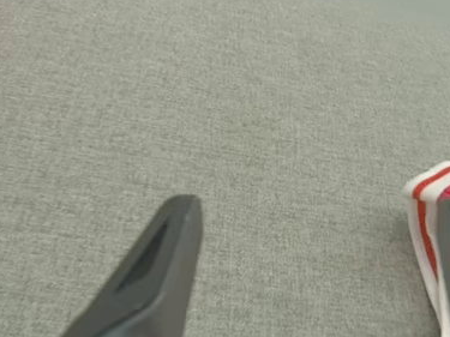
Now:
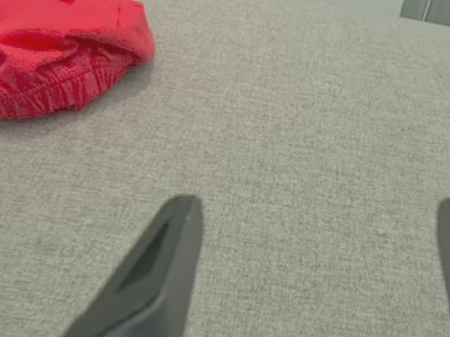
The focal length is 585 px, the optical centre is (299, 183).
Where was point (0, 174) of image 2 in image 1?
out of view
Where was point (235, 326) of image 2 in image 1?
out of view
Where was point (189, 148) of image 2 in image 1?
out of view
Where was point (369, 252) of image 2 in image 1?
hidden
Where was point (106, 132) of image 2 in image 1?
out of view
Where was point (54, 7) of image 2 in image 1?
out of view
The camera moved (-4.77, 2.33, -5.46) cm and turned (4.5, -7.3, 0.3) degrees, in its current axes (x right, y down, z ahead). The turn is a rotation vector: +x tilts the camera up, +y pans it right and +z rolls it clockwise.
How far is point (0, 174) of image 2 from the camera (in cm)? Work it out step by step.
Match in image 1: out of view, so can't triangulate
Depth by eye: about 24.6 cm
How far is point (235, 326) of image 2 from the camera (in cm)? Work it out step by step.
Match in image 1: out of view, so can't triangulate
Depth by eye: about 20.9 cm
